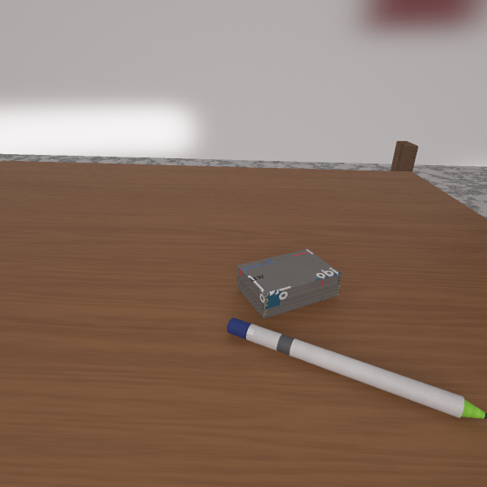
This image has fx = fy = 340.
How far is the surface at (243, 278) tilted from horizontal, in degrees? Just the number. 89
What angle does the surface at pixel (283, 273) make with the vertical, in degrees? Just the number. 90
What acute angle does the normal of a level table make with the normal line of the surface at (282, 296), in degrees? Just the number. 90
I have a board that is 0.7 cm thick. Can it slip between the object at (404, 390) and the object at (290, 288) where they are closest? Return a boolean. True
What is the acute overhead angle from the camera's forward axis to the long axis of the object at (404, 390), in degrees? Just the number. 63
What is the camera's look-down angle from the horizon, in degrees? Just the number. 26
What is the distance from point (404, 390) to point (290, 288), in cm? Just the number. 8.9
